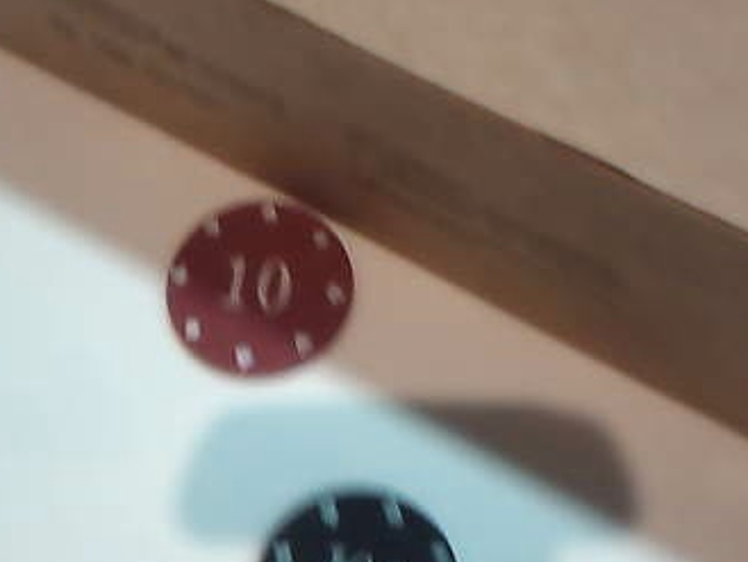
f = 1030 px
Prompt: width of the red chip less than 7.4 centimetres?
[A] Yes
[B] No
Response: A

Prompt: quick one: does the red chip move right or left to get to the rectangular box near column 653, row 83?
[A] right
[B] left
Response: A

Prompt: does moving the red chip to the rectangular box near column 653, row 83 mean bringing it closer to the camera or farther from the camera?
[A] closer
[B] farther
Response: A

